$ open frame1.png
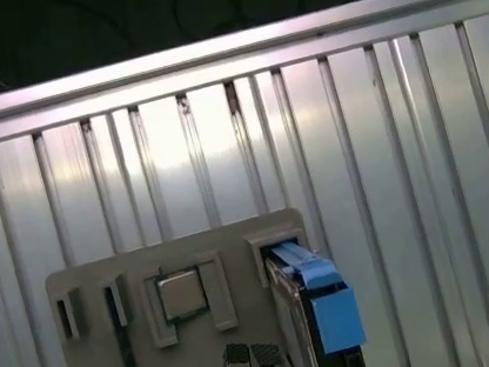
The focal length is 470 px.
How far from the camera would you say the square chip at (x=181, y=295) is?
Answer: 35.6 cm
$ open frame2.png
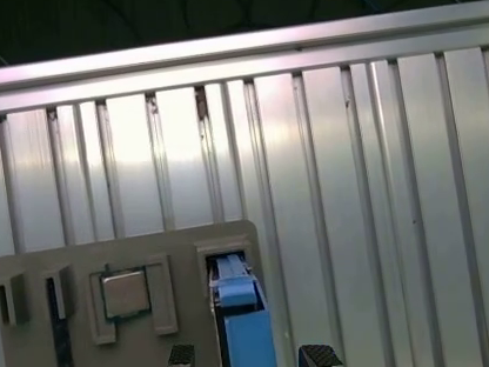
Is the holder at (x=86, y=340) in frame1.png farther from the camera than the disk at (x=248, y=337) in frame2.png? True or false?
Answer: true
